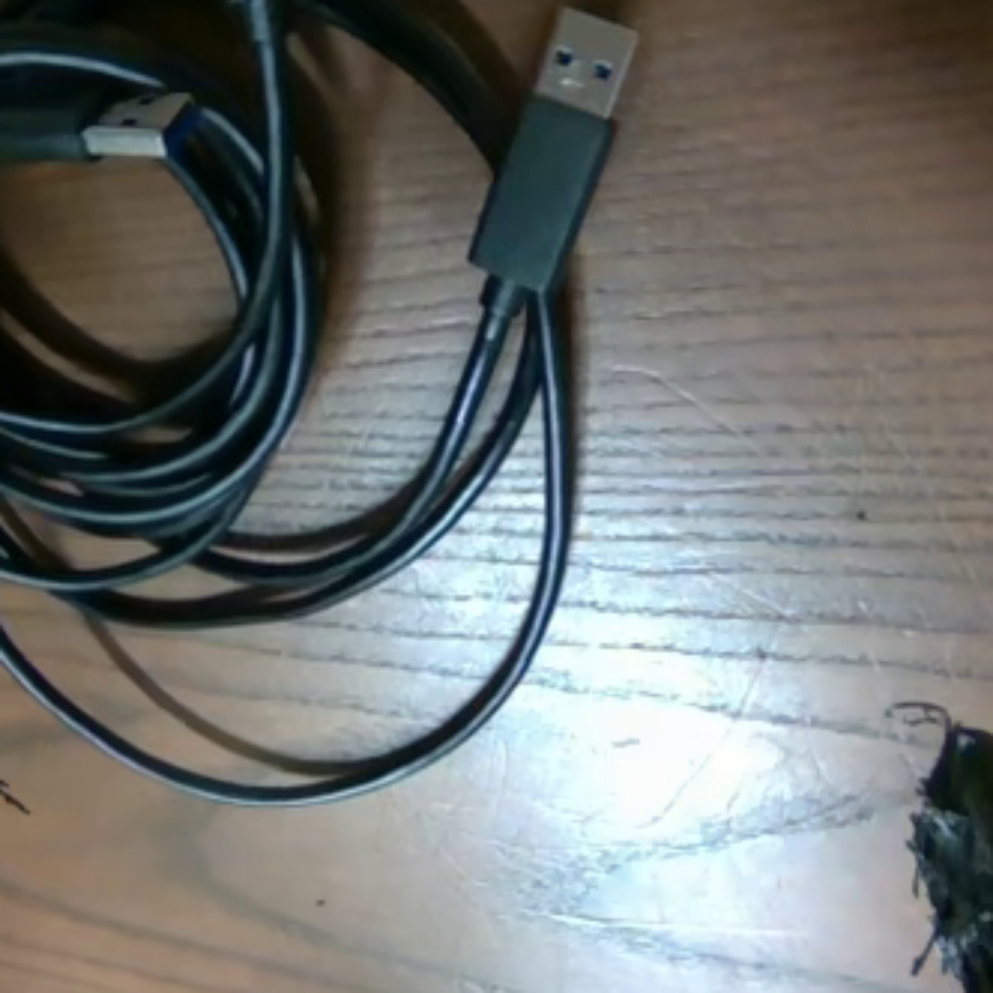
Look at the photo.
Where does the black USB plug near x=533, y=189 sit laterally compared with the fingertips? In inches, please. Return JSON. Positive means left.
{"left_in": -0.7}
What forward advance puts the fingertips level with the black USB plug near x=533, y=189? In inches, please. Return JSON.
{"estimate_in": 3.0}
